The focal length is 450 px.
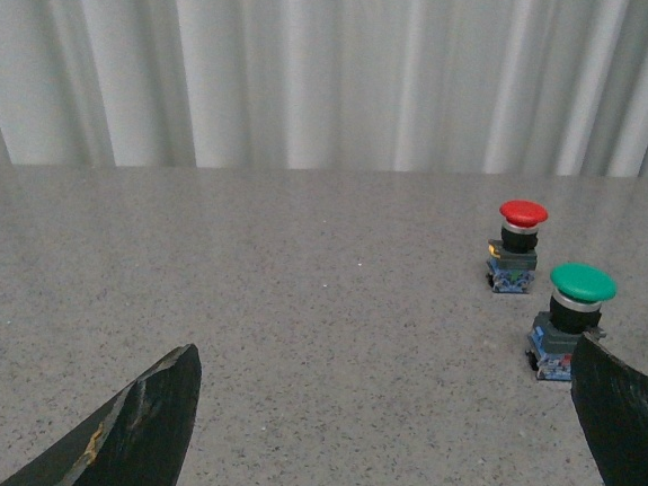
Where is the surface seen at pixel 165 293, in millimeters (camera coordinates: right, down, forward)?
(-137, 44, 390)

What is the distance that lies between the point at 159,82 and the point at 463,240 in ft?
1.60

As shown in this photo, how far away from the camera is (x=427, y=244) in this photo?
1.549ft

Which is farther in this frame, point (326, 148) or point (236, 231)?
point (326, 148)

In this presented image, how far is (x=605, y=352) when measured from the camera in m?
0.09

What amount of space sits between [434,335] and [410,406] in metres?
0.08

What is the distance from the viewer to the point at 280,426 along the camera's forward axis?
0.26 metres

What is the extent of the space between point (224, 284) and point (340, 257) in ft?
0.38

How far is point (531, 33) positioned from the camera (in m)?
0.59

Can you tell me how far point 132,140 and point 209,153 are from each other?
117 mm

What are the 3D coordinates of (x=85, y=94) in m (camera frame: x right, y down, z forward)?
(-0.349, -0.217, 0.670)

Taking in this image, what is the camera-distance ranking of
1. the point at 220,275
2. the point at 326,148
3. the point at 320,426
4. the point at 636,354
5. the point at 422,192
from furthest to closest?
the point at 326,148 > the point at 422,192 > the point at 220,275 > the point at 636,354 > the point at 320,426

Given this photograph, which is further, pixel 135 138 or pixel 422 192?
pixel 135 138

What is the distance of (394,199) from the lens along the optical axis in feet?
1.94

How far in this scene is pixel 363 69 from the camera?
62.6cm

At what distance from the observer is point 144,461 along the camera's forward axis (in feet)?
0.25

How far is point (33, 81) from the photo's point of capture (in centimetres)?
65.4

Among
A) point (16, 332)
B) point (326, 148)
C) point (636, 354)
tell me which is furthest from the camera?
point (326, 148)

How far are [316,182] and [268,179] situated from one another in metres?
0.07

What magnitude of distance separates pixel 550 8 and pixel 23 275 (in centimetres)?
68.3

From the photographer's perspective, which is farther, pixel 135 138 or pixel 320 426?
pixel 135 138

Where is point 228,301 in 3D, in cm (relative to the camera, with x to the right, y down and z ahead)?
(-8.0, 4.9, 38.0)

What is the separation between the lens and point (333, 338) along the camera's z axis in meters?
0.34
